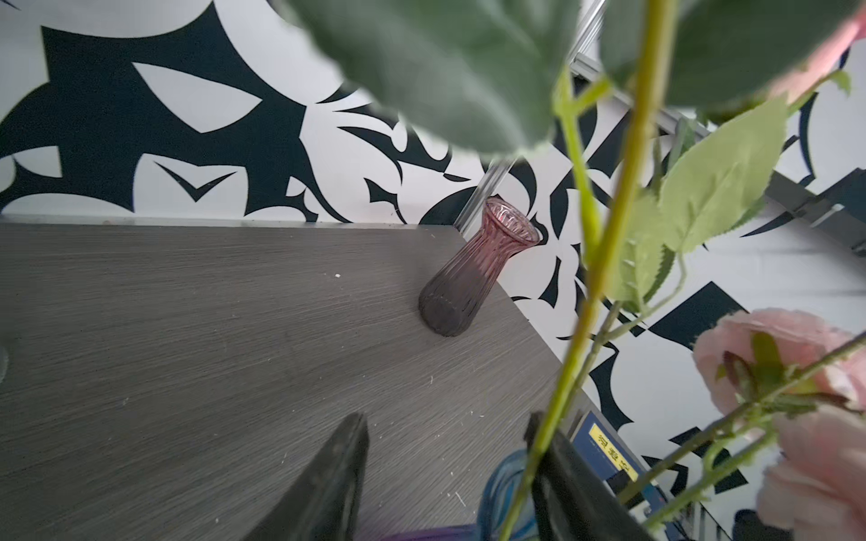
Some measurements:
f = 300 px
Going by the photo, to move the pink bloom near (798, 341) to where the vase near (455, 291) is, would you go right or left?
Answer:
left
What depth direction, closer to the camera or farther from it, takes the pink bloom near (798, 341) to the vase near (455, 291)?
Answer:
farther
